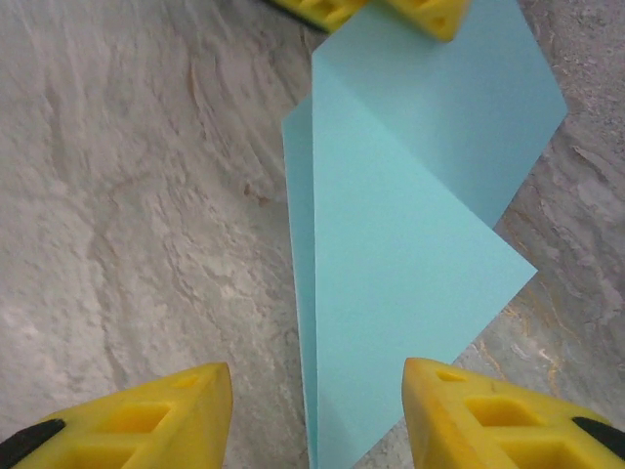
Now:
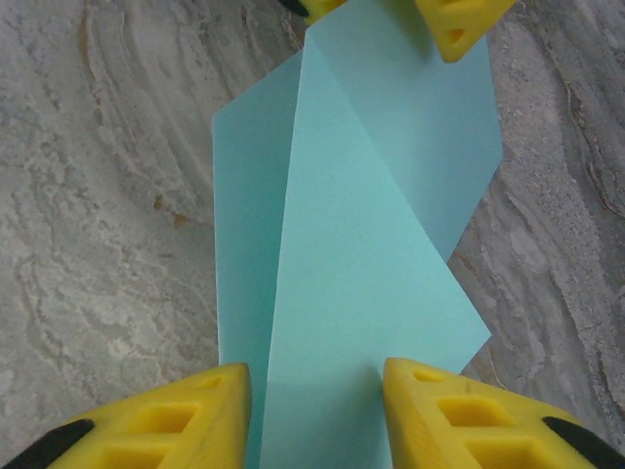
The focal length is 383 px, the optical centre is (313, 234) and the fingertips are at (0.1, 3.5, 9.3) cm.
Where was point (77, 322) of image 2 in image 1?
[200, 275]
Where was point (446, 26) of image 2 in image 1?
[429, 17]
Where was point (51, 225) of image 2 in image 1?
[180, 212]
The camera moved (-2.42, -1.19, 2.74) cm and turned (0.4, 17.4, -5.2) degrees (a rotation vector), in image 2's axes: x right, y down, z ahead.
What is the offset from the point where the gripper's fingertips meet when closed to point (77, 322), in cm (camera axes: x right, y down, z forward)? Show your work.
Match in image 1: (200, 275)
Lens distortion: small
With the camera's turn undone = (200, 275) rotated by (-0.4, -17.4, 5.2) degrees = (52, 266)
Disparity in y = 266 - 322 = -56 px
Pixels from centre = 266 - 234 = 32 px
Depth = (focal length * move down - pixels from centre * move ahead) / disparity = (383 * (-1.19) - 32 * 2.74) / (-56) = (-455.77 - 87.68) / (-56) = -543.45 / (-56) = 9.7 cm
Right of the camera = (x - centre x) * depth / focal length = (77 - 313) * 9.7 / 383 = -6.0 cm
Down from the camera = (y - centre y) * depth / focal length = (322 - 234) * 9.7 / 383 = 2.2 cm
From the fingertips = (right, down, depth) - fingertips = (-6.0, 2.2, 9.7) - (0.1, 3.5, 9.3) = (-6.1, -1.3, 0.4) cm
Is that point where the fingertips would close? no
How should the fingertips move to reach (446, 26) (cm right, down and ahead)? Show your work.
Match in image 1: (429, 17)
Lens distortion: small
With the camera's turn undone = (429, 17) rotated by (-0.4, -17.4, 5.2) degrees = (327, 37)
Disparity in x = 327 - 446 = -119 px
Pixels from centre = 327 - 313 = 14 px
Depth = (focal length * move right - pixels from centre * move ahead) / disparity = (383 * (-2.42) - 14 * 2.74) / (-119) = (-926.86 - 38.36) / (-119) = -965.22 / (-119) = 8.1 cm
Right of the camera = (x - centre x) * depth / focal length = (446 - 313) * 8.1 / 383 = 2.8 cm
Down from the camera = (y - centre y) * depth / focal length = (26 - 234) * 8.1 / 383 = -4.4 cm
From the fingertips = (right, down, depth) - fingertips = (2.8, -4.4, 8.1) - (0.1, 3.5, 9.3) = (2.7, -7.9, -1.2) cm
Is that point where the fingertips would close? no
